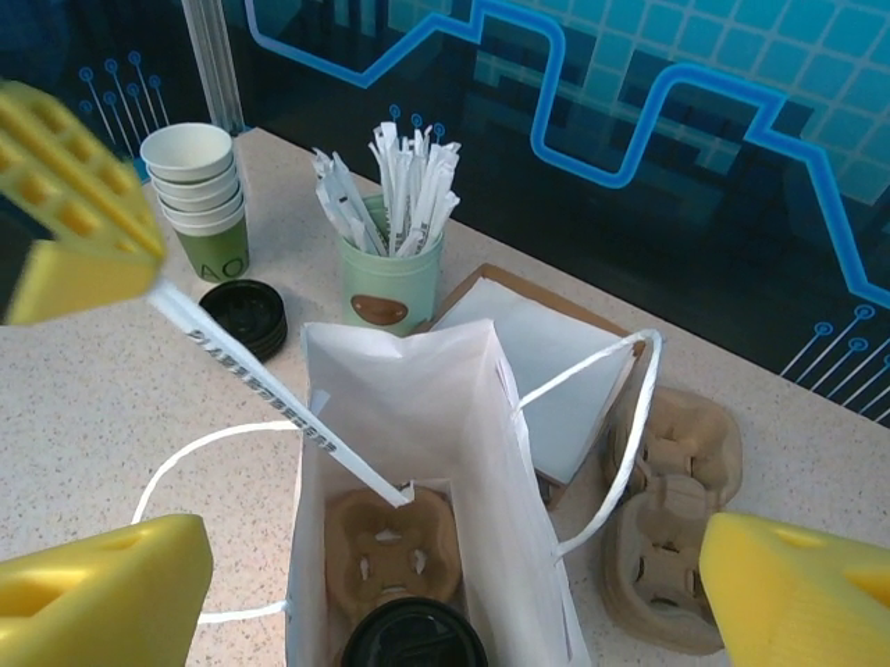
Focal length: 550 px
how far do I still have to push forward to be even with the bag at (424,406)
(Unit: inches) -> Still 9.2 inches.
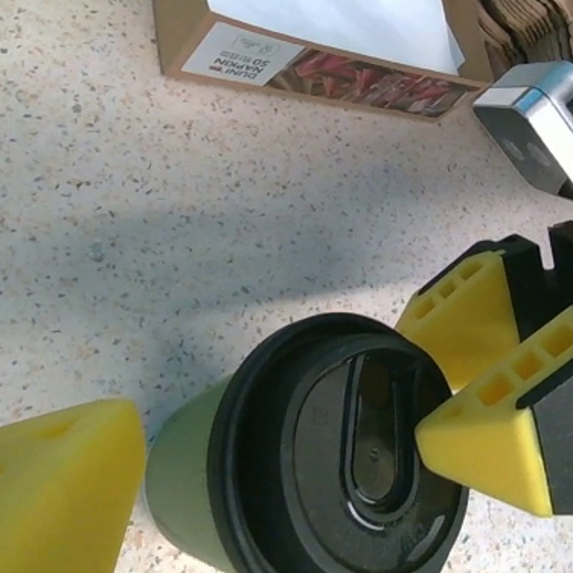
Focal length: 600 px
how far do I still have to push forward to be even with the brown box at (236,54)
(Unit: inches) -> Still 9.5 inches.
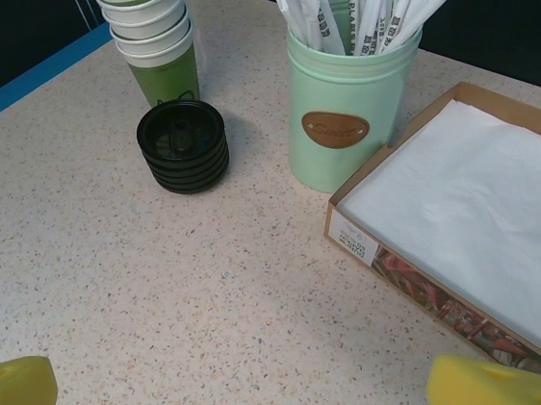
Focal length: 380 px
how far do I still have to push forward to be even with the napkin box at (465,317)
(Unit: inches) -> Still 6.2 inches.
